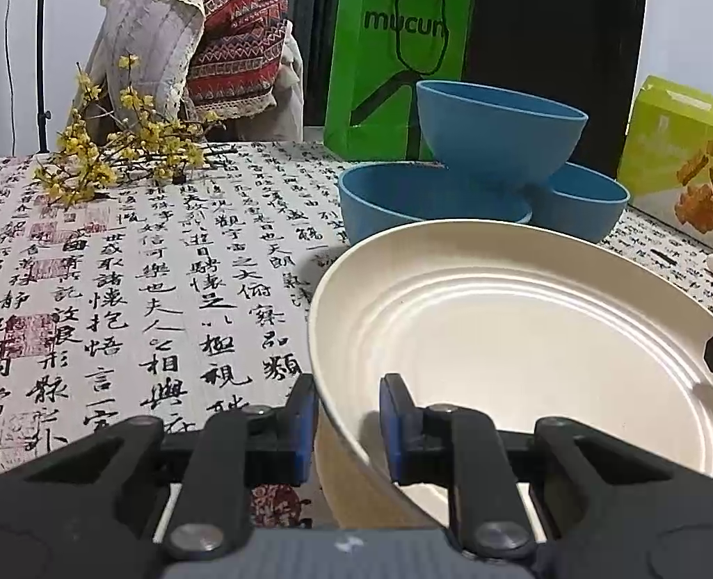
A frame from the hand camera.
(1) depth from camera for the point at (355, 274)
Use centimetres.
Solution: 21.0 cm
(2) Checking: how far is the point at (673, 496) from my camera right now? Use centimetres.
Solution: 6.3 cm
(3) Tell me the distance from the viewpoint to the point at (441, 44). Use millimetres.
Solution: 686 mm
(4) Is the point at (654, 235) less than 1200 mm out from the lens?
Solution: yep
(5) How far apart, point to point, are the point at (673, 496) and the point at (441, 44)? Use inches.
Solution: 29.0 in
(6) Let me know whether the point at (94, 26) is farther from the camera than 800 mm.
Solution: yep
